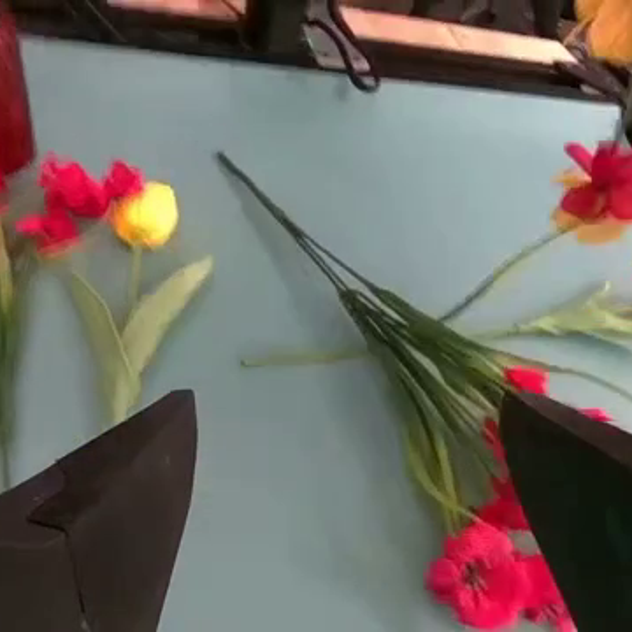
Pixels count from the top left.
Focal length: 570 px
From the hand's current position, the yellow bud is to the left.
